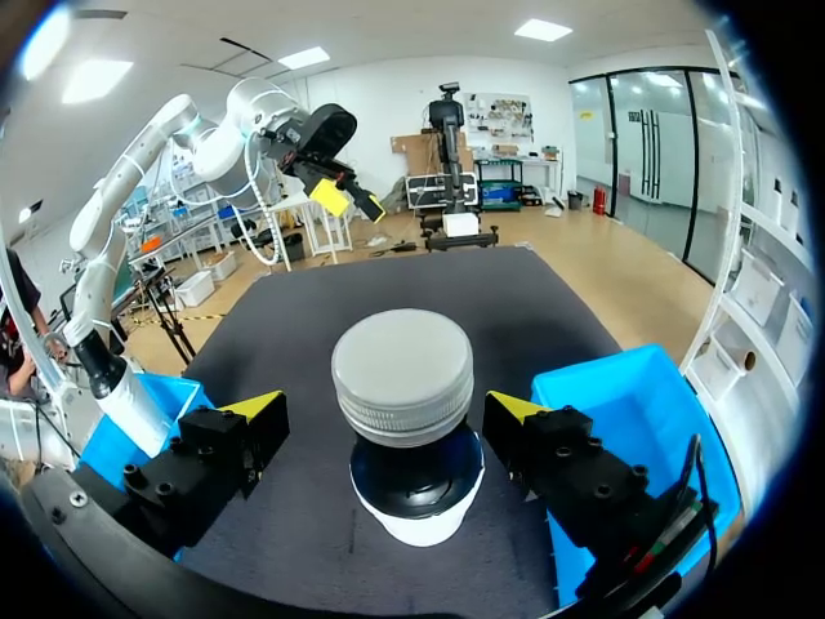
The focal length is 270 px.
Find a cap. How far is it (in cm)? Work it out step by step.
Location: (402, 364)
Opposite edges: (337, 388), (472, 368)
Size in pixels = √((472 − 337)² + (388 − 368)²) = 136 px
Real size ≈ 3.4 cm
Distance = focal length × real size / size in pixels = 270 × 3.4 / 136 = 6.8 cm
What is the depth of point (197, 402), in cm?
22.1
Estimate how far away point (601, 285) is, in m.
1.70
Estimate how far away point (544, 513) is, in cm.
15.2
